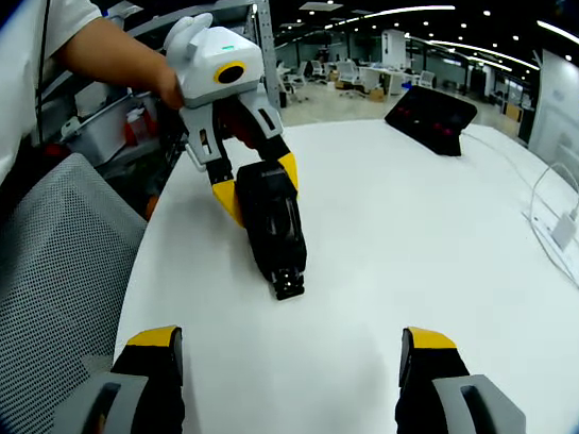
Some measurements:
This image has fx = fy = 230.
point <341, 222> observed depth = 234 millimetres
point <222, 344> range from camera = 148 millimetres
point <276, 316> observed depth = 164 millimetres
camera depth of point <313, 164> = 332 millimetres
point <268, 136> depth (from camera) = 212 millimetres
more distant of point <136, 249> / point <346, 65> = Point <346, 65>
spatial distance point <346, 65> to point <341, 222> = 4560 millimetres
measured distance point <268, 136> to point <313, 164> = 133 millimetres
